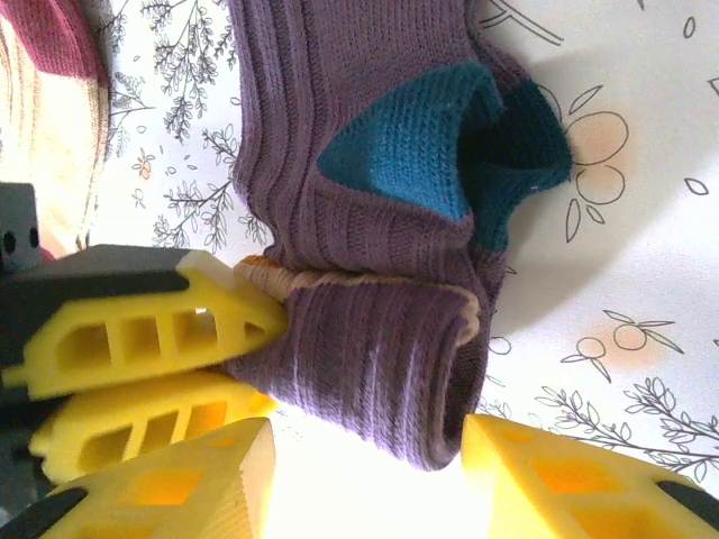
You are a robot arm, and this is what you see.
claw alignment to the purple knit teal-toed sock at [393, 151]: Right 6 millimeters / up 55 millimeters
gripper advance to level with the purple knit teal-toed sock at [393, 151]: 26 millimeters
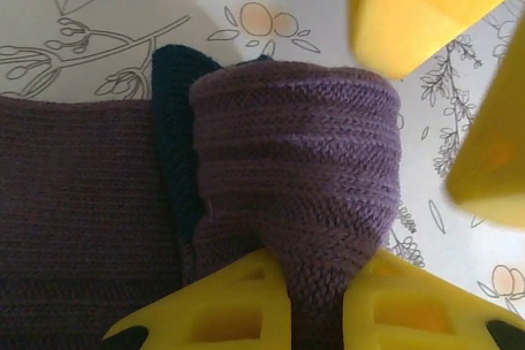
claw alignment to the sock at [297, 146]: Left 4 millimeters / up 32 millimeters
